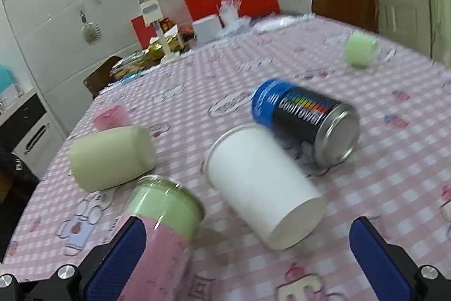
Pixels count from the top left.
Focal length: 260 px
1. how wide the white paper cup near x=247, y=164 is?
The white paper cup near x=247, y=164: about 0.058 m.
2. So how long's the white paper cup near x=247, y=164?
Somewhere around 0.105 m.
3. Depth reading at the white paper cup near x=247, y=164?
It's roughly 0.189 m from the lens.
